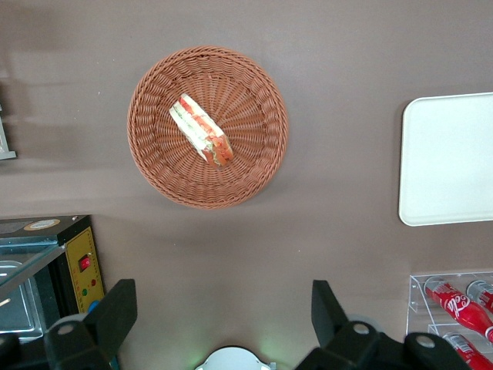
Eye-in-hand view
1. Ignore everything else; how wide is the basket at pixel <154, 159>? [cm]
Probably around 29.1 cm.
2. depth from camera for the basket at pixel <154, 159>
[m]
Looks like 0.581 m.
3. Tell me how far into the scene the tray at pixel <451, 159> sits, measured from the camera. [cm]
The tray at pixel <451, 159> sits about 60.8 cm away.
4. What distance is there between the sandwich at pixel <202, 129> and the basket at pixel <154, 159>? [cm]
I'd say 14.8 cm.
